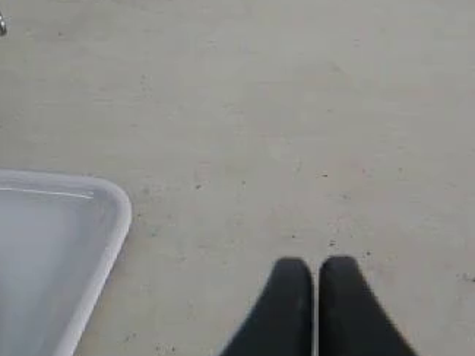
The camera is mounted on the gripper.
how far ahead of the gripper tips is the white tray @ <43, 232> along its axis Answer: Approx. 22.2 cm.
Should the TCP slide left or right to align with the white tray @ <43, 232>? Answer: Left.
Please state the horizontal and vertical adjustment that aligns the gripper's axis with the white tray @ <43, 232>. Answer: 13.9 cm to the left; 11.2 cm down.
